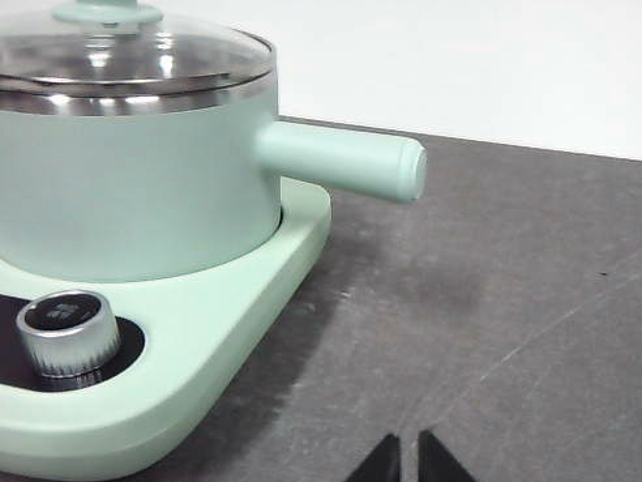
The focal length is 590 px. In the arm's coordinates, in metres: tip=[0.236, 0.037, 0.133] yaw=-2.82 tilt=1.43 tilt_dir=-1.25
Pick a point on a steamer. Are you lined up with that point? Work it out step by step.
Steamer: at (129, 169)
Where the gripper would land, going straight down: below the picture
Offset right in the picture: about -0.121 m
Offset up in the picture: about 0.161 m
Picture right, in the arm's axes = (cos(yaw), sin(yaw)) = (cos(-2.82), sin(-2.82)) = (-0.949, -0.316)
Picture up, in the arm's axes = (-sin(yaw), cos(yaw)) = (0.316, -0.949)
Move = offset right * picture right + offset up * picture up = -0.121 * (-0.949, -0.316) + 0.161 * (0.316, -0.949) = (0.166, -0.115) m
New position = tip + move = (0.236, 0.037) + (0.166, -0.115) = (0.402, -0.078) m
Length of the move = sqrt(0.166^2 + (-0.115)^2) = 0.202 m
Lined up (within 0.02 m)? 0.202 >= 0.02, so no
